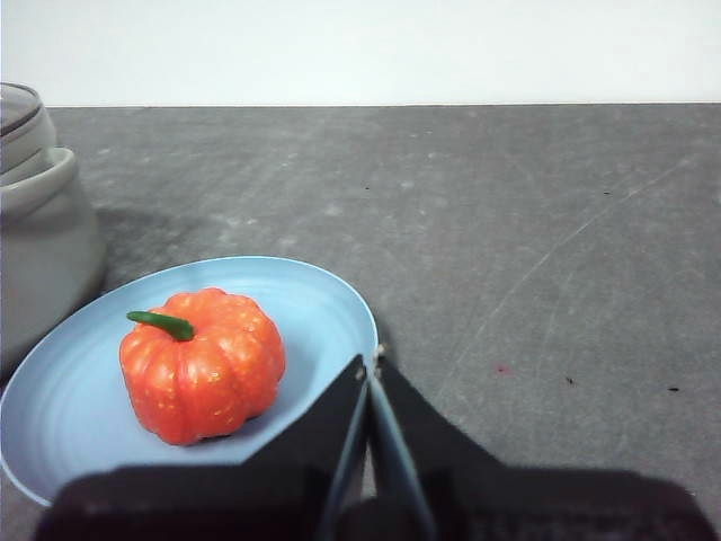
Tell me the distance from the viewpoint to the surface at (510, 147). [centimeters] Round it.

58 cm

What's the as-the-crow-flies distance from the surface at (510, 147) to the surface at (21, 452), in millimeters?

519 mm

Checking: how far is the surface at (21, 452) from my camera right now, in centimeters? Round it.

25 cm

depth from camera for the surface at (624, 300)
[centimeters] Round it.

34 cm

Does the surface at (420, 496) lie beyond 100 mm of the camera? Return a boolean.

false

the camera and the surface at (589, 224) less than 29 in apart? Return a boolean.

true

